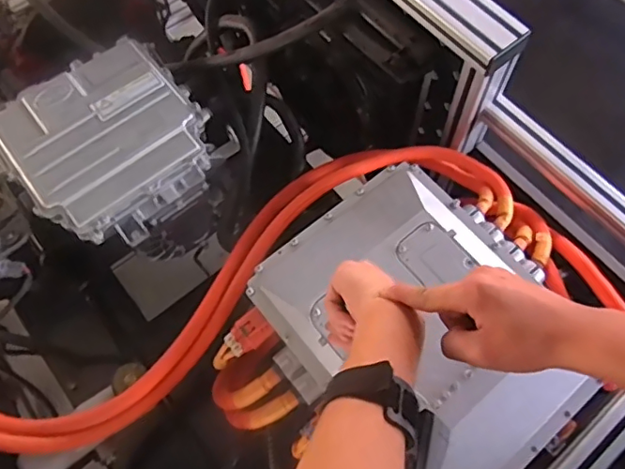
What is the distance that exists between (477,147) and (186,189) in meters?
0.512

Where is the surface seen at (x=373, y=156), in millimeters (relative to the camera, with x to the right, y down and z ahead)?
(98, -127, 890)

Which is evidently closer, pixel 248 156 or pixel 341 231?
pixel 341 231

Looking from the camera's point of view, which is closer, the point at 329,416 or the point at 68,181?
the point at 329,416

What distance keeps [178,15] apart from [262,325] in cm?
118.2

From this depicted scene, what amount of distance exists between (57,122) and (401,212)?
538mm

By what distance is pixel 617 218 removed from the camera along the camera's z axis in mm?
778

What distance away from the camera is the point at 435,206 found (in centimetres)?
76.6

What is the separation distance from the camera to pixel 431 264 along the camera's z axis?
726mm

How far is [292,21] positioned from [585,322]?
804 millimetres

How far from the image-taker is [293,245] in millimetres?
771

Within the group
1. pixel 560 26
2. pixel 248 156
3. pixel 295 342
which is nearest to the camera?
pixel 295 342

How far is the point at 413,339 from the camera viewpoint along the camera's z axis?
432 mm

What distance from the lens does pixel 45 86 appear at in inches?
34.62

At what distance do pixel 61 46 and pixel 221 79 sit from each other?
1.659ft

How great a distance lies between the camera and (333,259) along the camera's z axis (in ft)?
2.429

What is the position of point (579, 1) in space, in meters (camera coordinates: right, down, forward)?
(0.896, -0.783, 1.784)

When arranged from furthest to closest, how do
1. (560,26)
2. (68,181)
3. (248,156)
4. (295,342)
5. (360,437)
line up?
(560,26)
(248,156)
(68,181)
(295,342)
(360,437)

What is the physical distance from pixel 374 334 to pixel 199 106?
0.574 metres

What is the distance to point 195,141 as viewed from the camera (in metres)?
0.861

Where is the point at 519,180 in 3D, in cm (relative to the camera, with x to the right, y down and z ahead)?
(35.9, -9.4, 94.6)

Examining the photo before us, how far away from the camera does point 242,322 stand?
74.5cm
